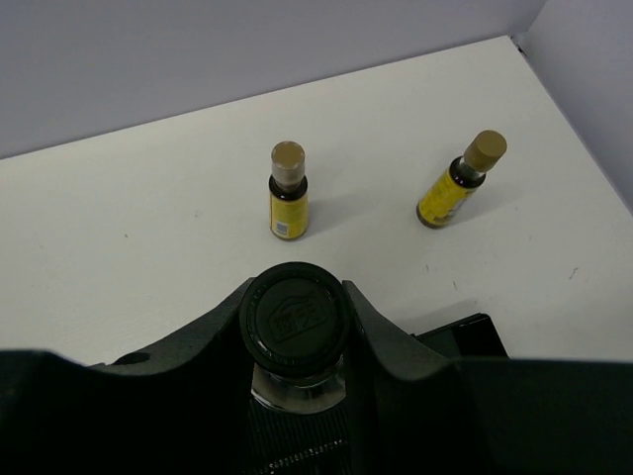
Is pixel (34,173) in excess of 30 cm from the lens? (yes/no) yes
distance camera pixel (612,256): From the viewpoint of this photo, pixel (612,256) is 46 cm away.
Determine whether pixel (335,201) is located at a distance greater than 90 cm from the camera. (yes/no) no
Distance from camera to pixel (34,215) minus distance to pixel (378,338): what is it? Along the depth axis, pixel (34,215) lies beyond pixel (378,338) by 35 cm.
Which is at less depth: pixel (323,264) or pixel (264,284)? Comparing pixel (323,264) with pixel (264,284), the nearer to the camera is pixel (264,284).
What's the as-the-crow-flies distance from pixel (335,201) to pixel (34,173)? The distance from pixel (335,201) to pixel (34,173) is 36 cm.
